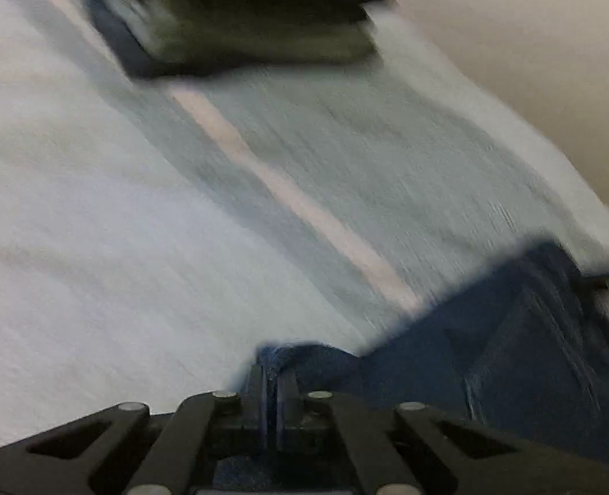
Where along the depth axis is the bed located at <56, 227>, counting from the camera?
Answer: 0.232 m.
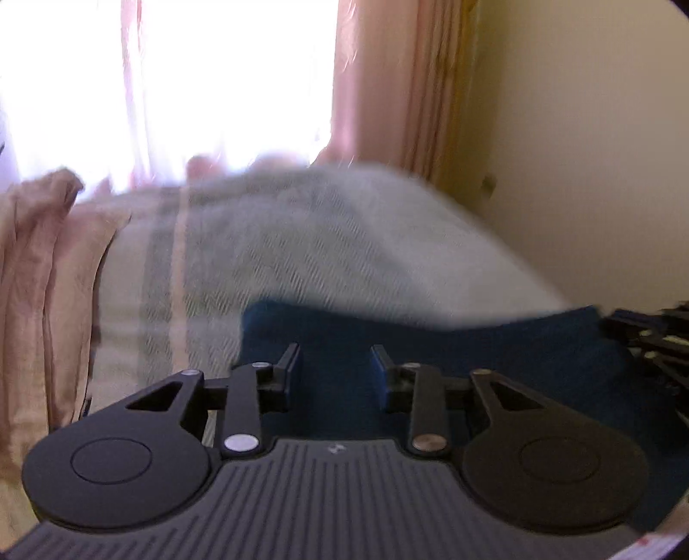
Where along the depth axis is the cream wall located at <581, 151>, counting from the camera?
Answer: 1.031 m.
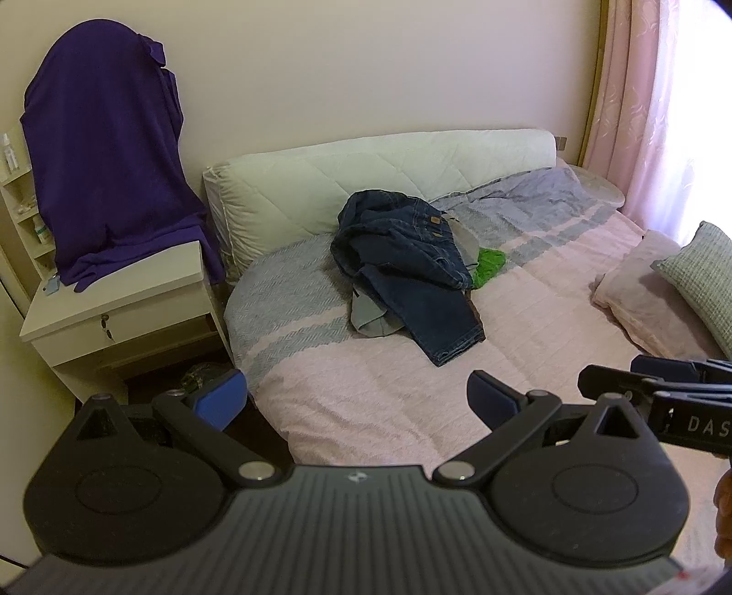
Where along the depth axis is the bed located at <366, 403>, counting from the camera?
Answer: 0.614 m.
